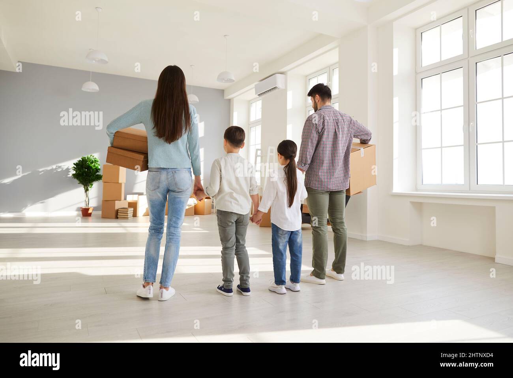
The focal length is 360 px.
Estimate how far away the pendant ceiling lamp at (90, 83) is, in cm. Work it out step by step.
Opposite edges: (91, 71), (91, 92)
True size ≈ 35.2 cm
Size in the image = 92 - 71 = 21 px
Distance from the camera = focal length * true size / size in the image = 360 * 35.2 / 21 = 603.4 cm
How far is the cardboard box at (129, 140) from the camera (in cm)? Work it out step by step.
Opposite edges: (113, 135), (147, 142)
True size ≈ 20.0 cm
Size in the image = sqrt((147 - 113)^2 + (142 - 135)^2) = 35 px
Distance from the camera = focal length * true size / size in the image = 360 * 20.0 / 35 = 205.7 cm
